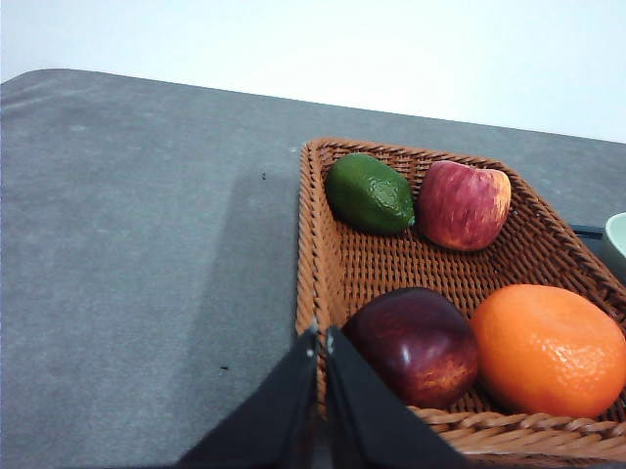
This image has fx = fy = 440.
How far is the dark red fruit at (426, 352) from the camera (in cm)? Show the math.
Physical size ≈ 6.0 cm
Opposite edges: (378, 296), (463, 394)
Size in pixels = sqrt((463 - 378)^2 + (394 - 296)^2) = 130 px
Distance from the camera = focal length * physical size / size in pixels = 440 * 6.0 / 130 = 20.3 cm
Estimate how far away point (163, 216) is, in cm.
37.8
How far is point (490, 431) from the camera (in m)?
0.171
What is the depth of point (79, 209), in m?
0.366
